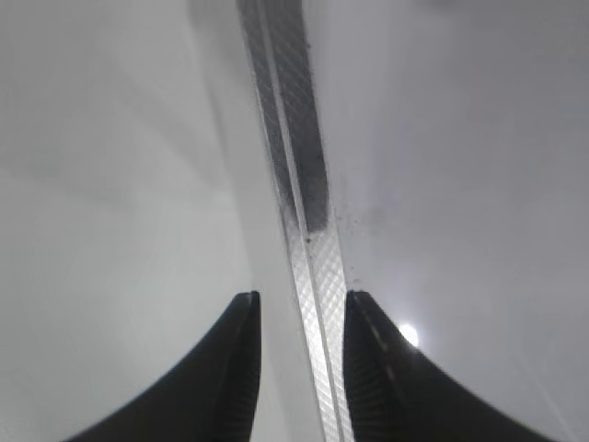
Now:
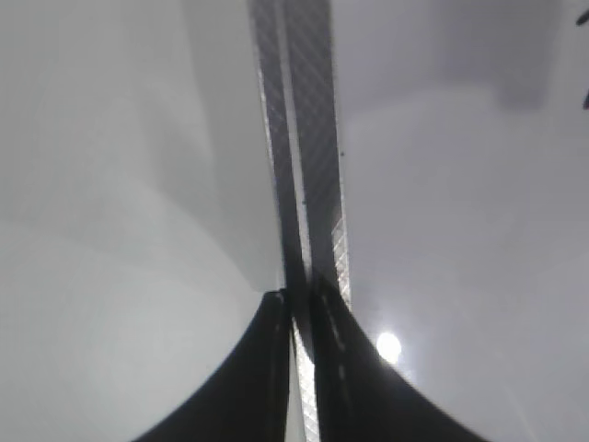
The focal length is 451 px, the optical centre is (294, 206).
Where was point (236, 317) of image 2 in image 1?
[255, 242]
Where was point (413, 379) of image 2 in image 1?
[413, 296]
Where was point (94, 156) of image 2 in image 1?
[133, 98]
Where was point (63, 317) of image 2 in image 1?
[107, 245]
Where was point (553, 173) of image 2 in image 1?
[522, 96]
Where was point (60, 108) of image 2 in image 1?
[105, 56]
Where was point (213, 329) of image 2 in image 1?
[236, 254]
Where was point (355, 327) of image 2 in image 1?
on the gripper
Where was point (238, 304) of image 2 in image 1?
[257, 230]
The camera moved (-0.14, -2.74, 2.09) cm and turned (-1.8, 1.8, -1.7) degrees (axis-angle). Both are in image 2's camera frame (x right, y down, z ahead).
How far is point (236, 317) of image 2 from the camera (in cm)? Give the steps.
Match in image 1: (255, 242)
Lens distortion: small
Without the rotation = (255, 242) rotated by (1.8, -1.8, 1.7) degrees = (240, 226)
Disparity in y = 226 - 317 = -91 px
Pixels from centre = 226 - 206 = 20 px
Depth = (focal length * move down - pixels from centre * move ahead) / disparity = (451 * (-2.74) - 20 * 2.09) / (-91) = (-1235.74 - 41.8) / (-91) = -1277.54 / (-91) = 14.0 cm
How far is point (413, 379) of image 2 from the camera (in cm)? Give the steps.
Match in image 1: (413, 296)
Lens distortion: small
Without the rotation = (413, 296) rotated by (1.8, -1.8, 1.7) degrees = (395, 284)
Disparity in y = 284 - 379 = -95 px
Pixels from centre = 284 - 206 = 78 px
Depth = (focal length * move down - pixels from centre * move ahead) / disparity = (451 * (-2.74) - 78 * 2.09) / (-95) = (-1235.74 - 163.02) / (-95) = -1398.76 / (-95) = 14.7 cm
